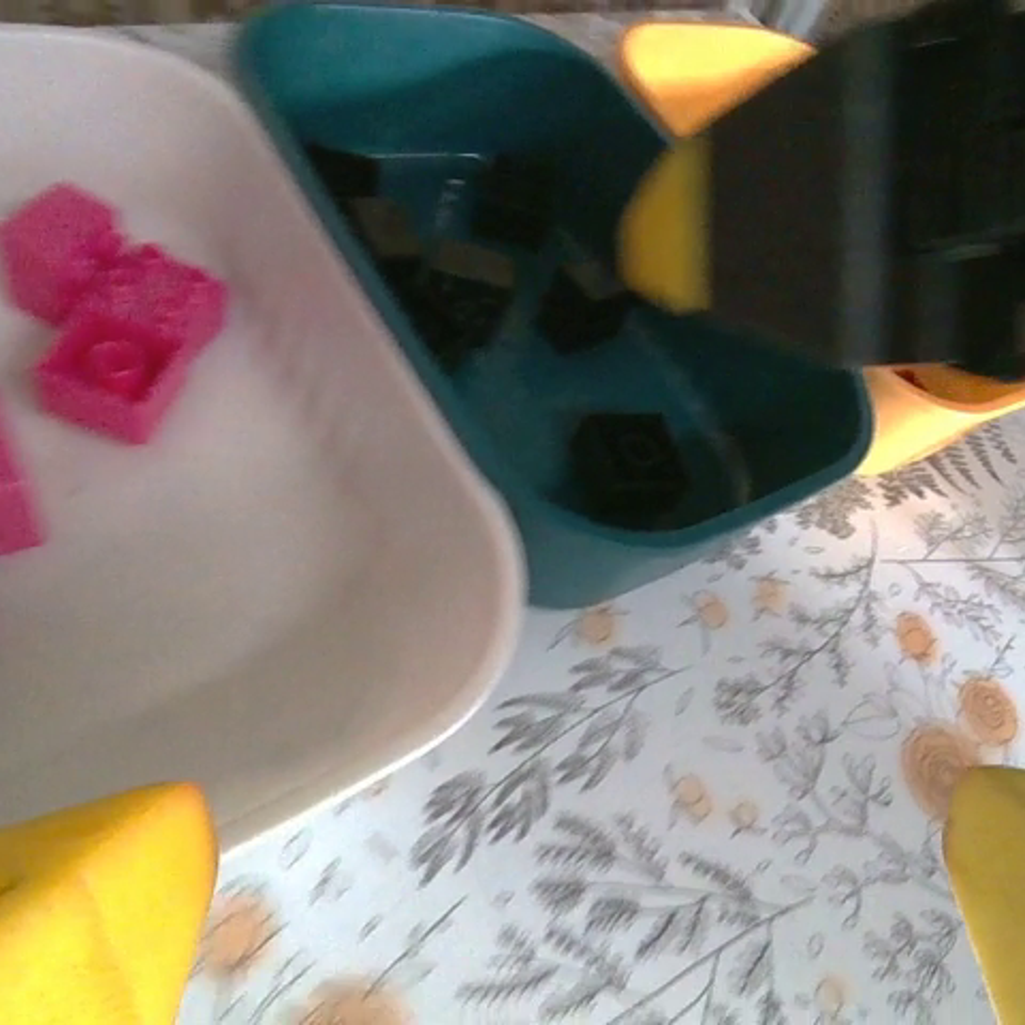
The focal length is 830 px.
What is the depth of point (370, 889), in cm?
21.5
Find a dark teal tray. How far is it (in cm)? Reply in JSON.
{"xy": [438, 90], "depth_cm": 35.1}
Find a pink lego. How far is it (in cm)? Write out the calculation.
Pixel: (58, 235)
Edges: (10, 297), (92, 196)
Span in the image = √((92 − 10)² + (297 − 196)²) = 130 px
Real span ≈ 4.1 cm
Distance from the camera = focal length × real span ÷ span in the image = 830 × 4.1 ÷ 130 = 26.2 cm
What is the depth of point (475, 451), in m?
0.214
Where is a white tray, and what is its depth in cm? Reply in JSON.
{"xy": [267, 603], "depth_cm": 24.3}
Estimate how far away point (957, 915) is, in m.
0.271
